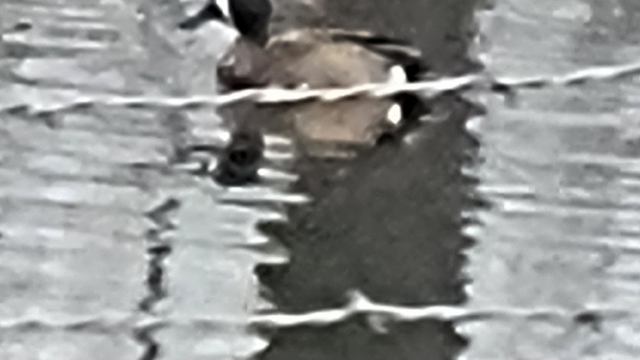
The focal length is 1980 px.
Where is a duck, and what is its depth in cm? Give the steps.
Location: (312, 66)
Edges: (198, 10), (418, 114)
Span in pixels = √((418 − 198)² + (114 − 10)²) = 243 px
Actual span ≈ 35.0 cm
Distance from the camera = focal length × actual span / span in pixels = 1980 × 35.0 / 243 = 285.2 cm
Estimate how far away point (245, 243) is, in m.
2.875
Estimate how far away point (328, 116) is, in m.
2.860
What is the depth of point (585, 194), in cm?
287.2
